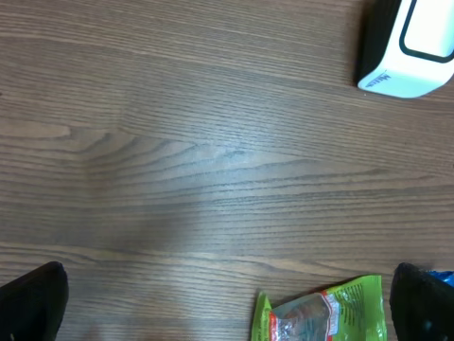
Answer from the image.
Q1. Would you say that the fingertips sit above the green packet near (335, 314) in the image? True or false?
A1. true

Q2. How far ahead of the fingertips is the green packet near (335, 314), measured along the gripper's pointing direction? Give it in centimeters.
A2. 17.2 cm

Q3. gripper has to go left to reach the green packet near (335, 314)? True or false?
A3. false

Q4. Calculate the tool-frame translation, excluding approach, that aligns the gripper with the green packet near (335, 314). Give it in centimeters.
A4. right 12.7 cm / down 22.9 cm

